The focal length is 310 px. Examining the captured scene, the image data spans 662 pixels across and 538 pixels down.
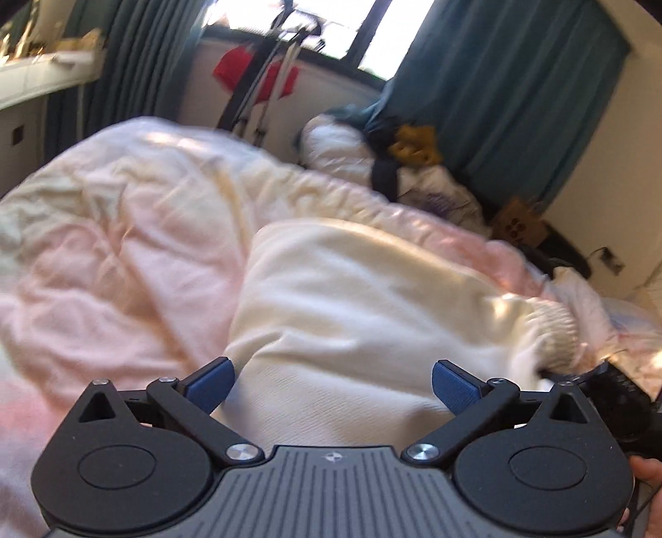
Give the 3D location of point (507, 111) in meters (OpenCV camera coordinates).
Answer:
(1.009, -1.020, 1.372)

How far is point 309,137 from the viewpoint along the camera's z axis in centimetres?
108.1

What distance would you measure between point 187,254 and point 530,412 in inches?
11.18

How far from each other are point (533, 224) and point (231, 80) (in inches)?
69.06

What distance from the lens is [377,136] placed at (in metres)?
1.170

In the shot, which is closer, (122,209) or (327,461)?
(327,461)

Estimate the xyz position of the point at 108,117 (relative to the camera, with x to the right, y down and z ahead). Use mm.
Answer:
(-1177, -881, 1092)

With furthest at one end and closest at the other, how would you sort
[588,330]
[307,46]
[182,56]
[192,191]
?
[307,46] > [182,56] > [588,330] > [192,191]

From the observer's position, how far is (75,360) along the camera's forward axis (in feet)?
0.479

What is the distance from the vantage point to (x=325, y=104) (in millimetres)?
1339

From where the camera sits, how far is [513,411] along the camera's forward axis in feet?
0.269

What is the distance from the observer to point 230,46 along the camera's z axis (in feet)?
3.581

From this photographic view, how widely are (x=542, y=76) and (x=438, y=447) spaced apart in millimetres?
2136

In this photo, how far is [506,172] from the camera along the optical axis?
64.59 inches

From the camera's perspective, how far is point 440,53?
1.126 metres

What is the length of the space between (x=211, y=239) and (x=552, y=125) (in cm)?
215.5

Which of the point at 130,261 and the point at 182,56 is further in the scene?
the point at 182,56

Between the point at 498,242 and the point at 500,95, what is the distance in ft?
4.223

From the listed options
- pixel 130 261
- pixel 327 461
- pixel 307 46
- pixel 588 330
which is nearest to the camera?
pixel 327 461

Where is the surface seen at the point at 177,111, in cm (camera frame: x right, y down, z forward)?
(-81.7, -91.1, 126.0)

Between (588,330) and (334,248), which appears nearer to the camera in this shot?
(334,248)

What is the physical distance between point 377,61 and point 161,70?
1125 mm

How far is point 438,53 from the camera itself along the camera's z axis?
1.126 m
